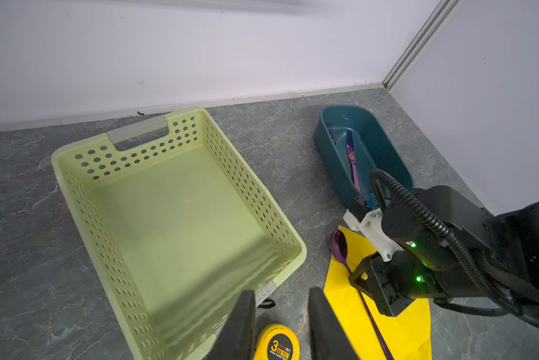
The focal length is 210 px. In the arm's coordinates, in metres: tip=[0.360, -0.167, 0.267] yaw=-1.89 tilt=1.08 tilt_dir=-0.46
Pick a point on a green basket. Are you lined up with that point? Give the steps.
Green basket: pixel (188, 235)
Going straight down, the gripper lands at: (232, 325)
Offset right in the picture ≈ -0.082 m
Offset up in the picture ≈ 0.114 m
Picture right, in the arm's axes = (cos(yaw), sin(yaw)) = (cos(-1.89), sin(-1.89)) = (-0.314, -0.949)
Picture up, in the arm's axes = (-sin(yaw), cos(yaw)) = (0.949, -0.314)
Move = offset right × picture right + offset up × picture up = -0.082 × (-0.314, -0.949) + 0.114 × (0.949, -0.314) = (0.134, 0.042) m
New position = tip + move = (0.360, -0.167) + (0.134, 0.042) = (0.494, -0.125) m
Distance to move = √(0.134² + 0.042²) = 0.140 m
Lined up (within 0.02 m)? 0.140 ≥ 0.02, so no
